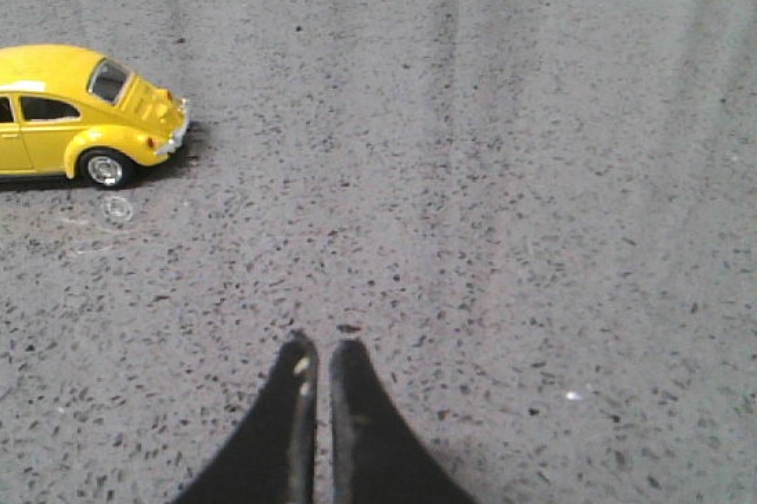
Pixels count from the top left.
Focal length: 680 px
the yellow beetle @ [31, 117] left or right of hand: left
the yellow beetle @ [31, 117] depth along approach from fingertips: 13 centimetres
